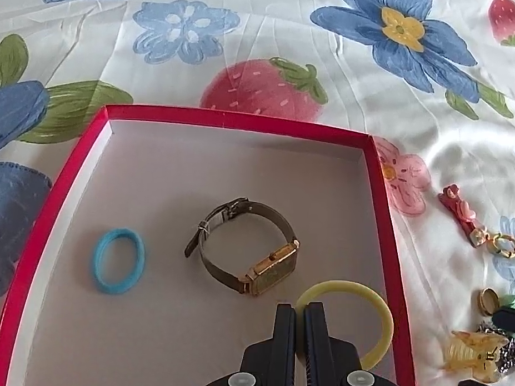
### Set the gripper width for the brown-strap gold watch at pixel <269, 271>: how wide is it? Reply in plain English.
My estimate is 6.2 centimetres.

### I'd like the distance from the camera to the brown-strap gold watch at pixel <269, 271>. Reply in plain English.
It's about 18.1 centimetres away.

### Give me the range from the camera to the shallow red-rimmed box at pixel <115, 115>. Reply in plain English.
The depth is 22.9 centimetres.

